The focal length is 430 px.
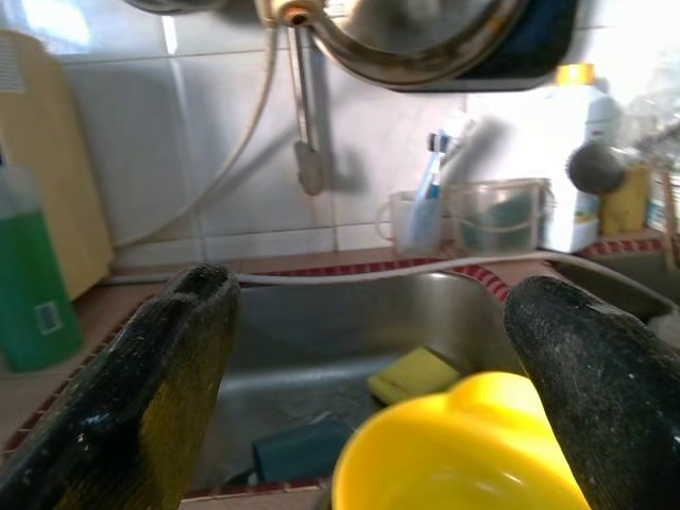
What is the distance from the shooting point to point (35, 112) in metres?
0.437

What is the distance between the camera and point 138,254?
1.999 feet

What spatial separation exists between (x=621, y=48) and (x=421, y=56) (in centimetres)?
31.7

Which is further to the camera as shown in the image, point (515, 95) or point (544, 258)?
point (515, 95)

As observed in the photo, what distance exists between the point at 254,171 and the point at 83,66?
24.9 centimetres

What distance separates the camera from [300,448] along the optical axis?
38.2cm

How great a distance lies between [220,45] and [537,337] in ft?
1.883

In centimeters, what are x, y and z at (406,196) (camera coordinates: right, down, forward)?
(8.4, -8.0, 59.1)

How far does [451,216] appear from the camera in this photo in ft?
1.842

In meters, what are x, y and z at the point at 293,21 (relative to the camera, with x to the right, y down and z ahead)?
(-0.047, -0.205, 0.373)

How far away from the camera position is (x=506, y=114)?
1.972 ft

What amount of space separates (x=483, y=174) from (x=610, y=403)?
597 mm

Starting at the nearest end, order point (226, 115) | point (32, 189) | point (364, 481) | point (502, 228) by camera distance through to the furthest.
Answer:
point (364, 481) < point (32, 189) < point (502, 228) < point (226, 115)

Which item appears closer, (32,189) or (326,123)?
(32,189)

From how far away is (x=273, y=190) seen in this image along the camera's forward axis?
60.3 cm

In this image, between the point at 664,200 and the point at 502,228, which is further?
the point at 664,200

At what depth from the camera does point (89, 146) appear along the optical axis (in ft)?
1.842

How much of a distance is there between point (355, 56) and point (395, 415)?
0.451 metres

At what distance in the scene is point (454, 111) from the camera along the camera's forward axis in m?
0.593

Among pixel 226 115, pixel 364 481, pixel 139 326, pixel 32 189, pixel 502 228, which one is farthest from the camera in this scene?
pixel 226 115

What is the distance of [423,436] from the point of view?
0.643 ft

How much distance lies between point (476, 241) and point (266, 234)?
294 mm

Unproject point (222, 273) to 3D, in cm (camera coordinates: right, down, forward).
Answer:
(-2.8, 0.5, 9.5)
